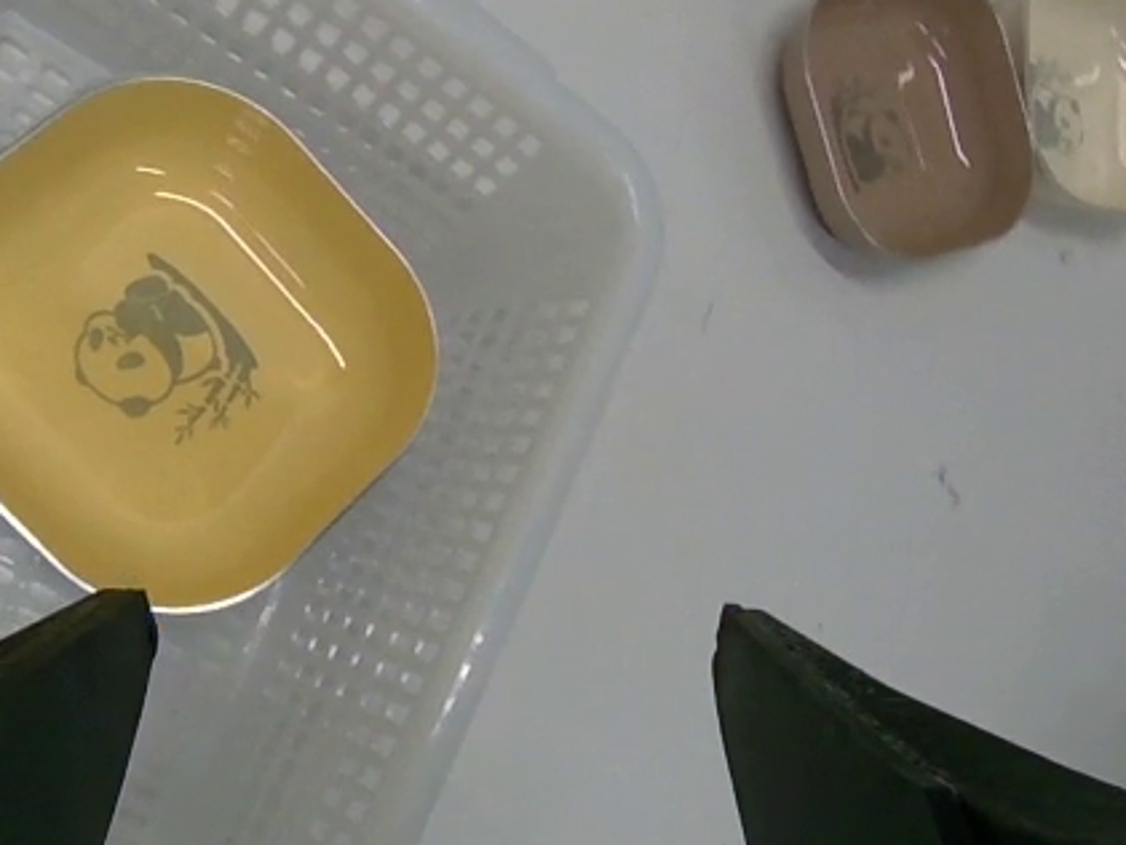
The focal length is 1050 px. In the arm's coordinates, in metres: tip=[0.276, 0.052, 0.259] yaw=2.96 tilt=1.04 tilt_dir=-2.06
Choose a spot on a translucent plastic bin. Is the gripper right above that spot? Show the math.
Translucent plastic bin: pixel (509, 522)
Spot straight below the gripper: (175, 604)
Error right in the image ≈ 0.094 m
Error up in the image ≈ 0.025 m
Image right, in the arm's axes = (cos(yaw), sin(yaw)) = (cos(2.96), sin(2.96)) = (-0.984, 0.181)
Image up, in the arm's axes = (-sin(yaw), cos(yaw)) = (-0.181, -0.984)
Move = error right * image right + error up * image up = 0.094 * (-0.984, 0.181) + 0.025 * (-0.181, -0.984) = (-0.097, -0.008) m
Goal = tip + move = (0.276, 0.052) + (-0.097, -0.008) = (0.179, 0.044) m
Distance to move = sqrt((-0.097)^2 + (-0.008)^2) = 0.097 m
Lined up (within 0.02 m)? 0.097 >= 0.02, so no
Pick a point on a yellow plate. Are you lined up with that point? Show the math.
Yellow plate: pixel (156, 335)
Spot straight below the gripper: (175, 604)
Error right in the image ≈ -0.005 m
Error up in the image ≈ 0.084 m
Image right, in the arm's axes = (cos(yaw), sin(yaw)) = (cos(2.96), sin(2.96)) = (-0.984, 0.181)
Image up, in the arm's axes = (-sin(yaw), cos(yaw)) = (-0.181, -0.984)
Move = error right * image right + error up * image up = -0.005 * (-0.984, 0.181) + 0.084 * (-0.181, -0.984) = (-0.010, -0.084) m
Goal = tip + move = (0.276, 0.052) + (-0.010, -0.084) = (0.266, -0.032) m
Distance to move = sqrt((-0.010)^2 + (-0.084)^2) = 0.085 m
Lined up (within 0.02 m)? 0.085 >= 0.02, so no
